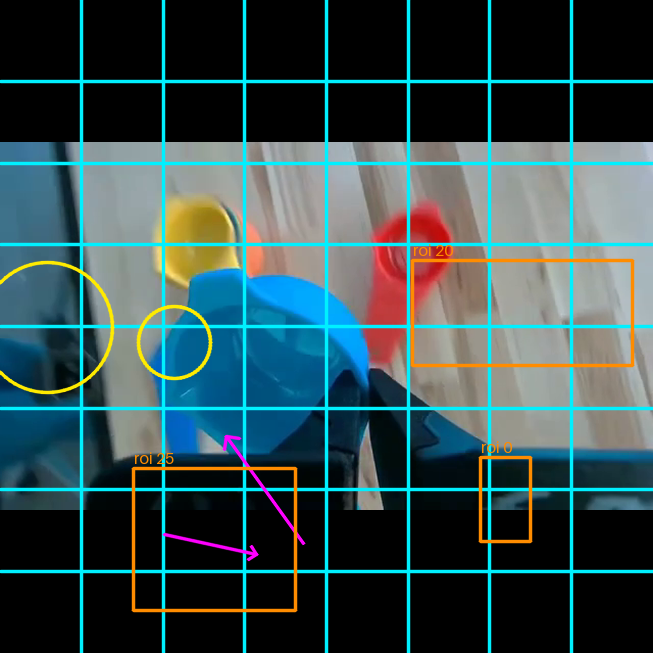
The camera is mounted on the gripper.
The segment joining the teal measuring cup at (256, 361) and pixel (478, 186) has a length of 259 mm.
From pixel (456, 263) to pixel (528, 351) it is 94 mm.
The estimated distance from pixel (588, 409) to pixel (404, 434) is 279 mm.
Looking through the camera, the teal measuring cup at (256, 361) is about 132 mm away.
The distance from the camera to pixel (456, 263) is 288 mm.
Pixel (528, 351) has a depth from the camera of 273 mm.
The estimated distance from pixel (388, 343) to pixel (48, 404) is 323 mm.
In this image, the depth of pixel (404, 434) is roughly 64 mm.
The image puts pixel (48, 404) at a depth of 311 mm.
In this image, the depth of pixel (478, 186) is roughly 287 mm.
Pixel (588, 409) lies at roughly 262 mm from the camera.
